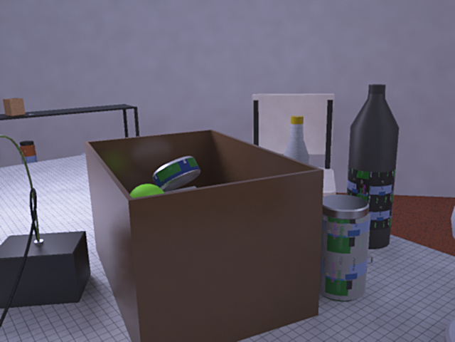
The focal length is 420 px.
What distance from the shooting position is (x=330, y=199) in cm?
66.1

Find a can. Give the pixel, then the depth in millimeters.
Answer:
(176, 173), 748 millimeters

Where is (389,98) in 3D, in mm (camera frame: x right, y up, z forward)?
(1171, 520, 3060)

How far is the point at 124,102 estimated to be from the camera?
348.0 centimetres

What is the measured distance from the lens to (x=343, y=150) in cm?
322.3

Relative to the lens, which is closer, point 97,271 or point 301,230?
point 301,230

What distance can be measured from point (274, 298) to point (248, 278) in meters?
0.057

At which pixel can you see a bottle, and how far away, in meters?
(374, 162), 0.781 meters

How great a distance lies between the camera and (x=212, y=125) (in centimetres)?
337.8

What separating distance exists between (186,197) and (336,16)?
2859 millimetres

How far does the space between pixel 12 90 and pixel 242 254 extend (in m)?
3.722

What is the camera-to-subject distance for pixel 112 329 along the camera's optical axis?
1.966 feet

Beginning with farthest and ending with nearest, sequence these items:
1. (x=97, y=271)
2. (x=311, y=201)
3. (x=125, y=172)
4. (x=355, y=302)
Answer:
(x=125, y=172) → (x=97, y=271) → (x=355, y=302) → (x=311, y=201)

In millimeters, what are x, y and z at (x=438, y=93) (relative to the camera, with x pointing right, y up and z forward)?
(1484, 543, 2987)

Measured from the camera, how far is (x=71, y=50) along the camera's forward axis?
3.454m

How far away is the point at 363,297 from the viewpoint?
66.4 centimetres

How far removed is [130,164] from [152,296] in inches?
15.16

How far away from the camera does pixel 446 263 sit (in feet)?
2.510

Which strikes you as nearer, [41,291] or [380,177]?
[41,291]
